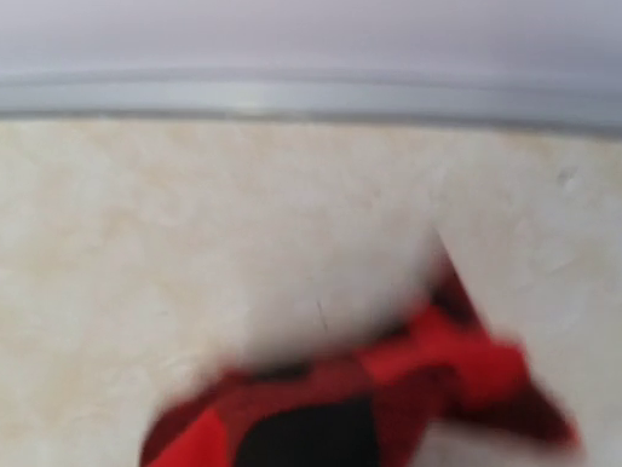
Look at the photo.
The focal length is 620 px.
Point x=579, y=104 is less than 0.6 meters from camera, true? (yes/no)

Yes

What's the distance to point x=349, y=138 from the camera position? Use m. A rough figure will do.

0.27 meters

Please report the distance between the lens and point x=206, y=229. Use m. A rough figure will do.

0.26 meters

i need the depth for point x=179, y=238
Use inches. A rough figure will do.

10 inches

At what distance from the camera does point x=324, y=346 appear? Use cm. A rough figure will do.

24 centimeters

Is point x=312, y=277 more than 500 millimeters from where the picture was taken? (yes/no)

No

